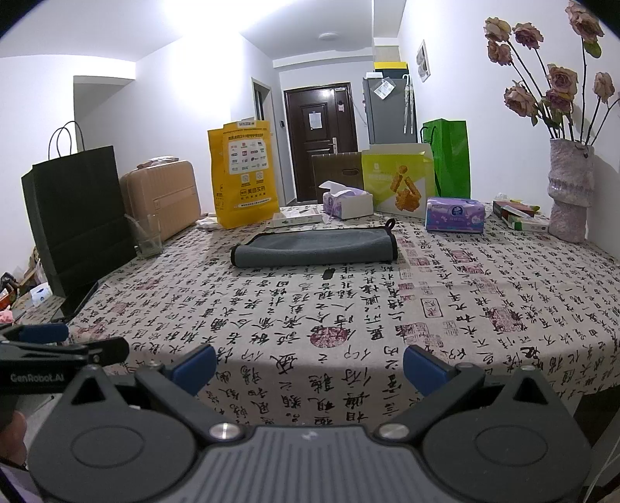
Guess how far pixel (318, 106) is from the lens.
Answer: 4422 mm
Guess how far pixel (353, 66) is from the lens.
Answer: 3881 mm
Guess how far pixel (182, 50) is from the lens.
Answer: 2346 mm
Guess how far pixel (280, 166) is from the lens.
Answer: 4425 mm
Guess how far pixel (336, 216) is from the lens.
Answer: 790 mm
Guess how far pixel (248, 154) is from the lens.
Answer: 732 mm
